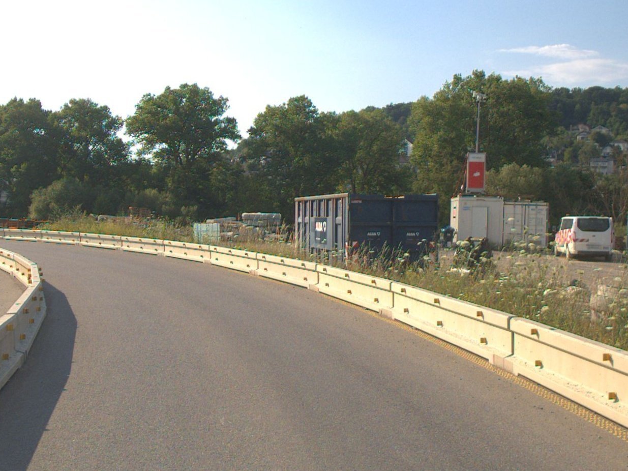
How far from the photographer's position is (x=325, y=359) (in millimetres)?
8806

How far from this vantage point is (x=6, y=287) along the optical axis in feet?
55.5

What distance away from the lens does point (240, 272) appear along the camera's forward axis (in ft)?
66.7

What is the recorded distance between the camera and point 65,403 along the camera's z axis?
6.58 metres

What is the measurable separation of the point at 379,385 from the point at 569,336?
166 cm

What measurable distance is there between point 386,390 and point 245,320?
4.73 meters

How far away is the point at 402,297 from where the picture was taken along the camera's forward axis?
12.0 metres

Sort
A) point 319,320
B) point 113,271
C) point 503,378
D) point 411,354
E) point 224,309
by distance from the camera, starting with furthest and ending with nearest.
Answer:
point 113,271 > point 224,309 > point 319,320 > point 411,354 > point 503,378

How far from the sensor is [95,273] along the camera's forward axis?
65.6 feet

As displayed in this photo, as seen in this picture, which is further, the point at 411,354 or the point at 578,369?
the point at 411,354

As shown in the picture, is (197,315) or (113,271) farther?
(113,271)

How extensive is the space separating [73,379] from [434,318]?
16.1ft

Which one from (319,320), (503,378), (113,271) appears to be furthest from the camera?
(113,271)

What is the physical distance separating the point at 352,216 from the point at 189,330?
11.4 metres

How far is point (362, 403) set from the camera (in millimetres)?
6746

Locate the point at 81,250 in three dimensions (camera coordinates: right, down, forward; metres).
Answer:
(-8.69, 0.53, 30.26)

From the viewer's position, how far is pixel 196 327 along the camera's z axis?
11.0 meters

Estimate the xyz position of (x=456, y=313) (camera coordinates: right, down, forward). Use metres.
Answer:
(1.69, 0.88, 9.89)

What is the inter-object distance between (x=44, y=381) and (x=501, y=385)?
162 inches

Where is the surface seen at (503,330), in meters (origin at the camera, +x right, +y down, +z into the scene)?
(1.94, 0.93, 8.60)

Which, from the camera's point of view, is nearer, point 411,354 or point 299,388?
point 299,388

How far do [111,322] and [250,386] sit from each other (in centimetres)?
472

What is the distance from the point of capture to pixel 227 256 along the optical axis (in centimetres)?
2232
